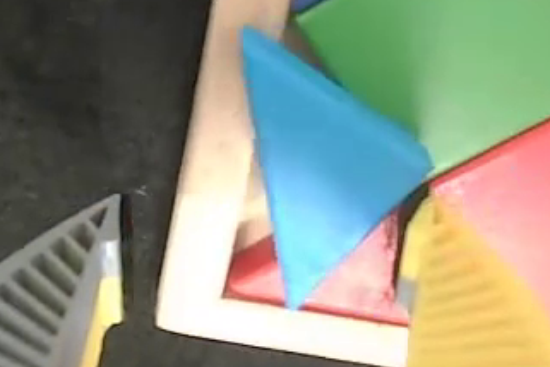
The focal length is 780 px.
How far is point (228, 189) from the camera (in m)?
0.13
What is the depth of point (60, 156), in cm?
13.4
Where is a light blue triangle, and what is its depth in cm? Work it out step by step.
Position in the image: (326, 153)
Edges: (263, 169), (414, 137)
Span in pixels = sqrt((414 - 263)**2 + (169 - 137)**2) = 154 px
Real span ~ 2.4 cm
Distance = focal length * real span / span in pixels = 780 * 2.4 / 154 = 12.2 cm
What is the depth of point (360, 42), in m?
0.12
